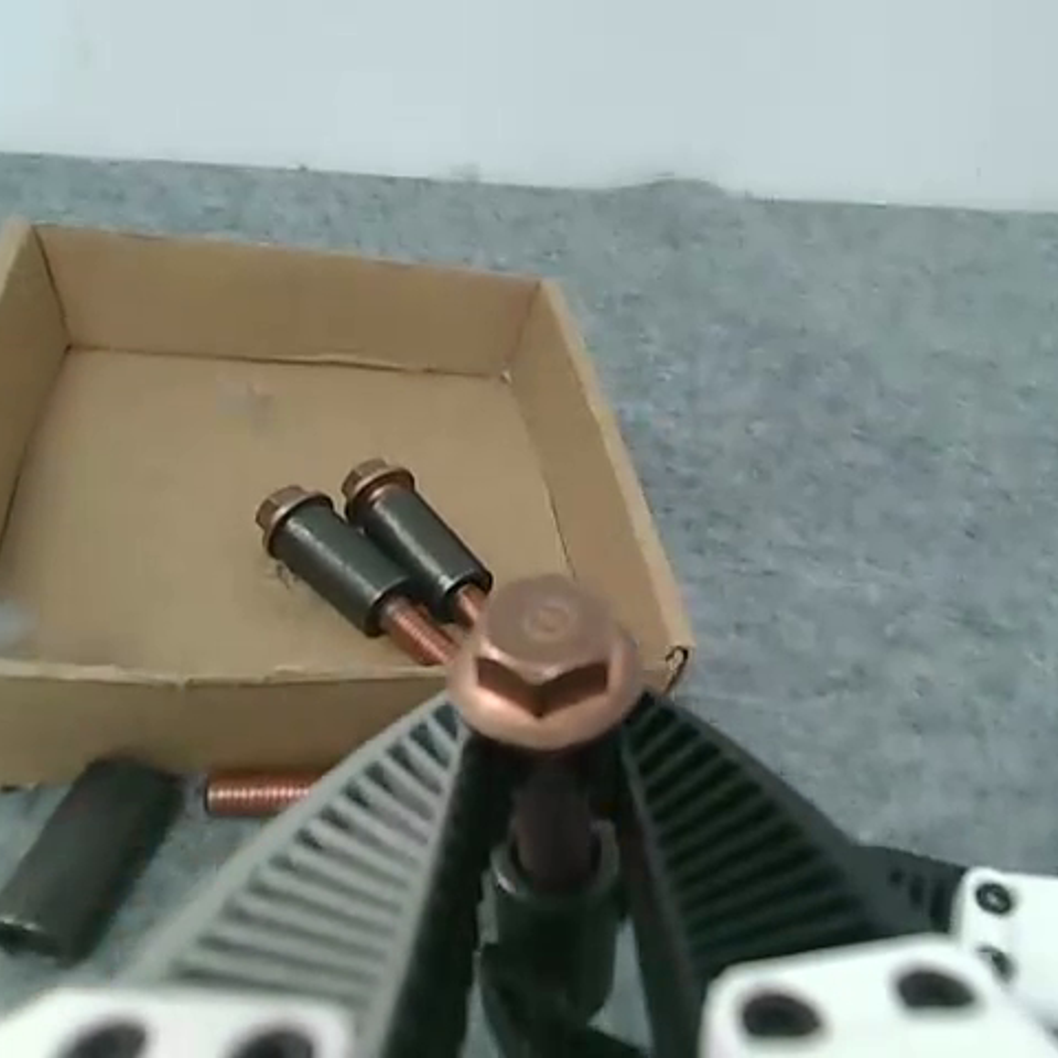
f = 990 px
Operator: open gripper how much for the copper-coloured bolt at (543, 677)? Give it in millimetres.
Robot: 18 mm
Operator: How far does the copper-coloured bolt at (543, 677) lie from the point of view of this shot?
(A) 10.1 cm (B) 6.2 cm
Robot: A
